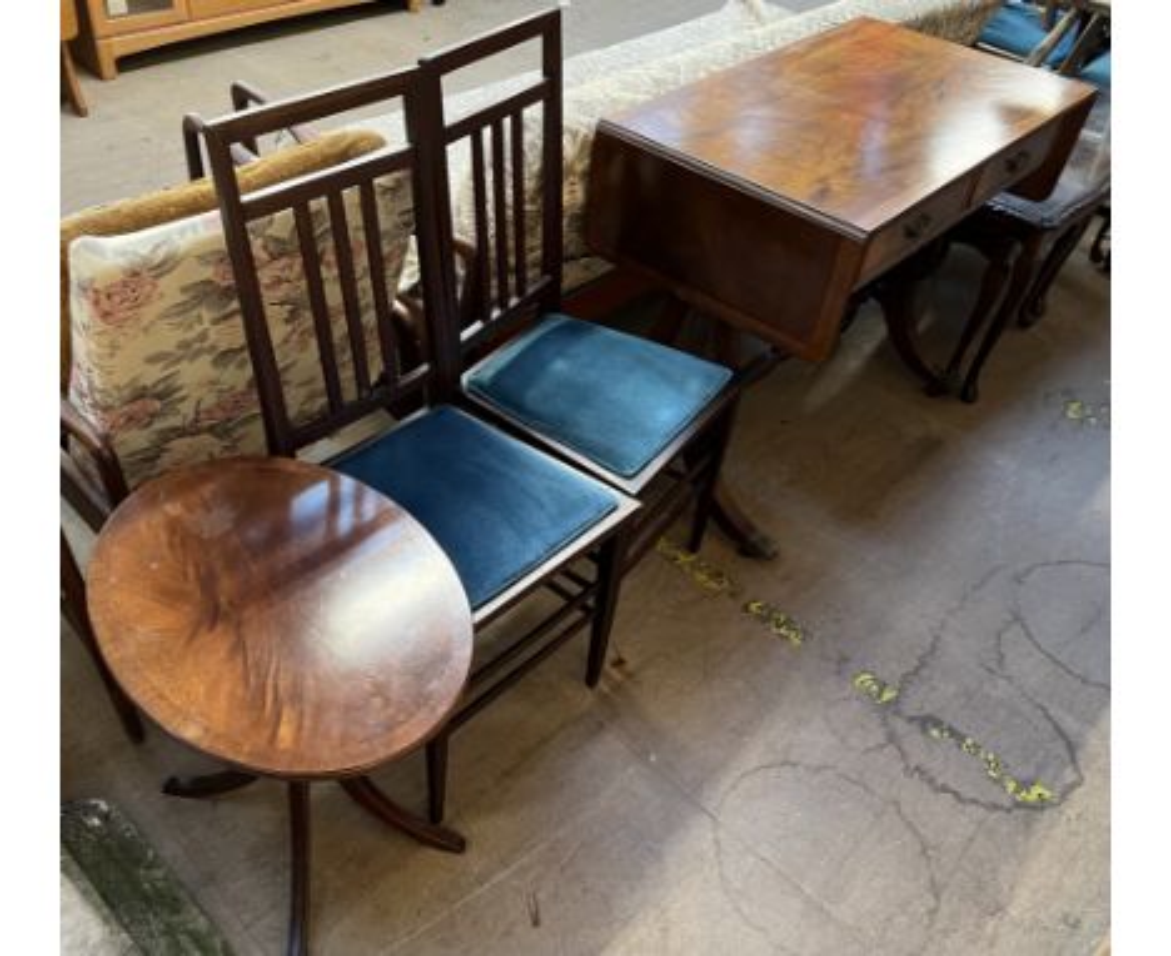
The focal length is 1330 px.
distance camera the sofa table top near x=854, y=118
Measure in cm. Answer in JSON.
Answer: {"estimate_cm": 225.5}
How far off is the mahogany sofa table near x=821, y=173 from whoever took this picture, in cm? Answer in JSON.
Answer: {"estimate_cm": 209.4}
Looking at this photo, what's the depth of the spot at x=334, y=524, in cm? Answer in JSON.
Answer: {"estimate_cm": 170.5}
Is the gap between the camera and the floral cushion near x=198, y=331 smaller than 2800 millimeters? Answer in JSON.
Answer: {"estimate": true}
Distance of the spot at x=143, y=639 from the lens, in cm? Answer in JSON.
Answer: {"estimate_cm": 154.0}
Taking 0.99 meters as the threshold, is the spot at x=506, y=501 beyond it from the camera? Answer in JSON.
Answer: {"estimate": true}
